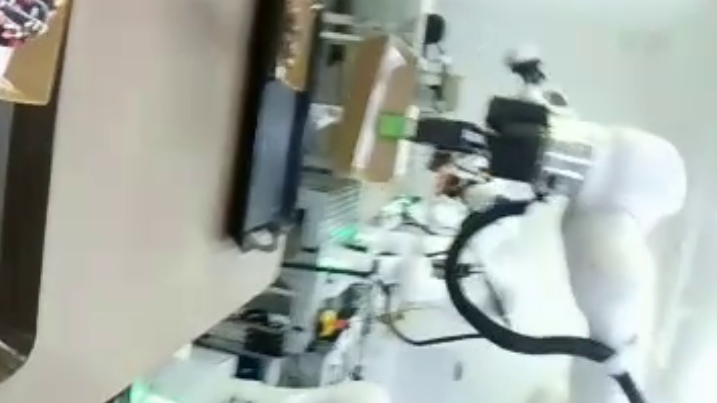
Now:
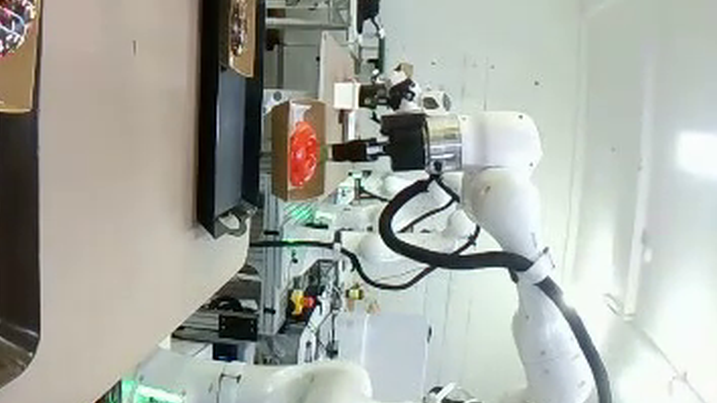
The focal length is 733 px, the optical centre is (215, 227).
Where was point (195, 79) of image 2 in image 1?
[241, 88]
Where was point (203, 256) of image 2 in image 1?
[230, 268]
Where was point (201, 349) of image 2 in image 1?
[224, 360]
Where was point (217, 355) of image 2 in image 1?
[240, 368]
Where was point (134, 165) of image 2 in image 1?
[163, 170]
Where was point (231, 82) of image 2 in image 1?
[278, 93]
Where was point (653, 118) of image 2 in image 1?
[707, 175]
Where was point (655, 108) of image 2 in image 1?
[710, 165]
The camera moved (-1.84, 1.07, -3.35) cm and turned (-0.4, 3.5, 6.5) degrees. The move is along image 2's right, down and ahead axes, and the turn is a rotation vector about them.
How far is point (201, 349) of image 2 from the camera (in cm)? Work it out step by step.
In image 1: (224, 360)
Lens distortion: small
Corrected for the turn = (224, 360) rotated by (0.4, -3.5, -6.5) degrees = (194, 355)
Disparity in x = 194 - 201 = -7 px, too small to triangulate
Depth by eye: about 269.3 cm
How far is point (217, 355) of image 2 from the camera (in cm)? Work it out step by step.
In image 1: (240, 368)
Lens distortion: small
Corrected for the turn = (240, 368) rotated by (0.4, -3.5, -6.5) degrees = (211, 361)
Disparity in x = 211 - 217 = -6 px, too small to triangulate
Depth by eye: about 278.1 cm
